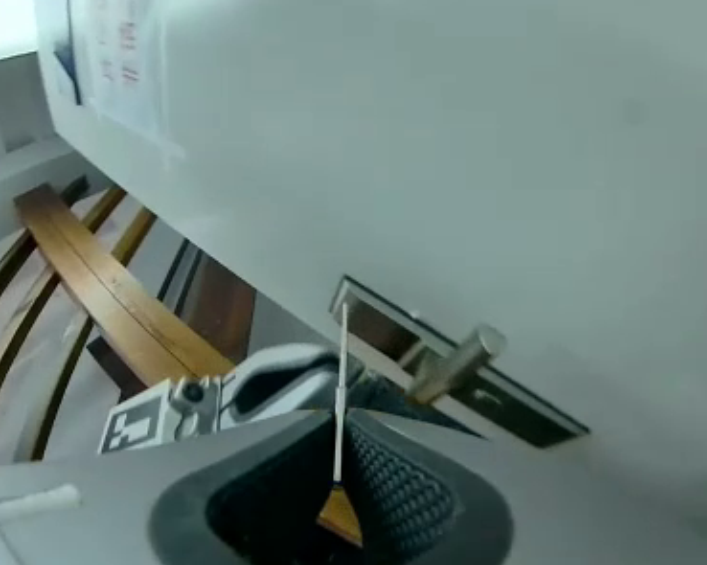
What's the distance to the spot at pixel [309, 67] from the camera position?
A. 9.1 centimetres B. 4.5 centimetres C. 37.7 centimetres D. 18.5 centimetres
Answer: D. 18.5 centimetres
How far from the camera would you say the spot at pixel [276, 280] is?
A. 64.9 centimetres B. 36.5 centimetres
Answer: B. 36.5 centimetres
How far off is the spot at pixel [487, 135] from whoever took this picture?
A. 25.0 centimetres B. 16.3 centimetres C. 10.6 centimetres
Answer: B. 16.3 centimetres
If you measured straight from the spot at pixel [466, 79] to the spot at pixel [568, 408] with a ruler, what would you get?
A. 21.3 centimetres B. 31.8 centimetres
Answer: B. 31.8 centimetres
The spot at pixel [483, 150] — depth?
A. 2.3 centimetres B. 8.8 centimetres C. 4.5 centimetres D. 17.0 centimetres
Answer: D. 17.0 centimetres
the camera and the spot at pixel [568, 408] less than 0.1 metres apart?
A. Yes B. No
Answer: B. No
